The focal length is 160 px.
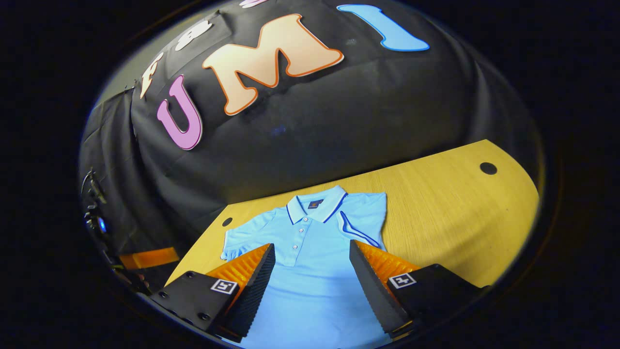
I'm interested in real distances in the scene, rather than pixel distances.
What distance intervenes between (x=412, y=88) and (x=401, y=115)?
0.095m

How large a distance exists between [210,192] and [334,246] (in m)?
0.585

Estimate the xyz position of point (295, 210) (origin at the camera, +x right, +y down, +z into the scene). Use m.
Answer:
(-0.040, 0.095, 0.404)

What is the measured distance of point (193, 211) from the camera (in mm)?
637

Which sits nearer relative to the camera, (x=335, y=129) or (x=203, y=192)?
(x=335, y=129)

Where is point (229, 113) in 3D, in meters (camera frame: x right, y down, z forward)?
(-0.235, -0.214, 0.368)

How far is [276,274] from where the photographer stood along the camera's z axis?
0.778ft

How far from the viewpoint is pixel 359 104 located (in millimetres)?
323

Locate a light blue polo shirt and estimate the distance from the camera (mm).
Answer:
(310, 261), 242 mm

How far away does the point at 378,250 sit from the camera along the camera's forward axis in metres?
0.114

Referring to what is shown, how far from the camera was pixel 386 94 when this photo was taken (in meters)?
0.292

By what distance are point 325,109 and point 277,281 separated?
435 mm

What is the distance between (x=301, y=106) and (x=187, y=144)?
0.452 metres

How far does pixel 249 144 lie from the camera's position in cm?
42.9

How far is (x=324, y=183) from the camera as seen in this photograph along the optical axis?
473mm

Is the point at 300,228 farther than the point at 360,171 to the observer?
No

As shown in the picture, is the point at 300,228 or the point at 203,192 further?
the point at 203,192

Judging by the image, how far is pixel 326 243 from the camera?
0.270 metres
